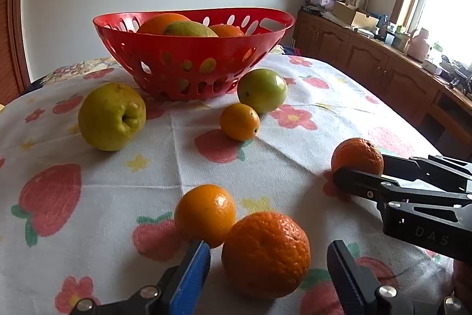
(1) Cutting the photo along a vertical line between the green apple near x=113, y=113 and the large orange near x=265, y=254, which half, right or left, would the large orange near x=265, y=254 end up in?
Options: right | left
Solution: right
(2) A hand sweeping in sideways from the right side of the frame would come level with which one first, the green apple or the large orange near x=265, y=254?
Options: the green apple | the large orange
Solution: the large orange
